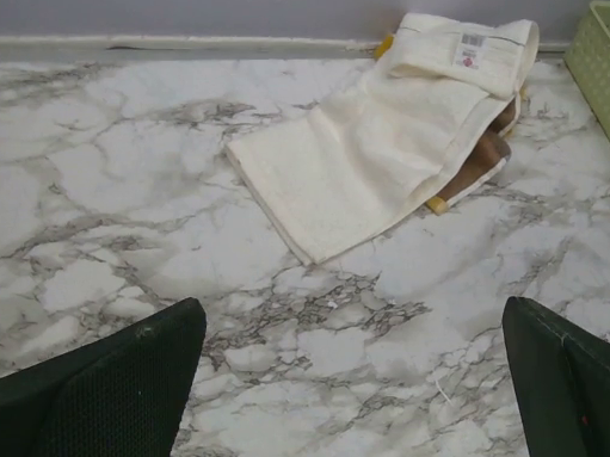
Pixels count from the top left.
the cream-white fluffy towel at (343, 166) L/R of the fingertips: left
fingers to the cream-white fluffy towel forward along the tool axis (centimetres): 31
